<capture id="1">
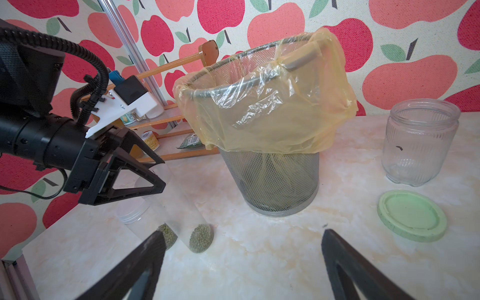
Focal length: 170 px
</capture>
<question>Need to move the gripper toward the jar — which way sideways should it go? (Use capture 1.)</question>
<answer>Right</answer>
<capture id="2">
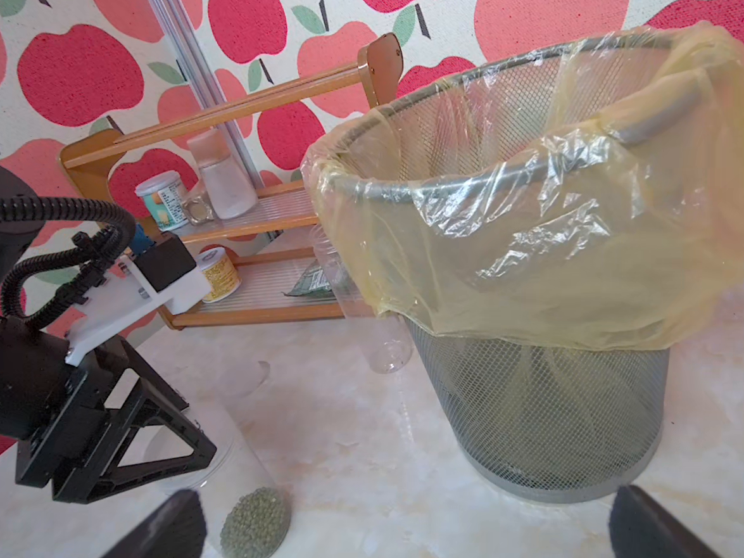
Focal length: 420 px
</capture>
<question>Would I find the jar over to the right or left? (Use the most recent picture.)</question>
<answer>Left</answer>
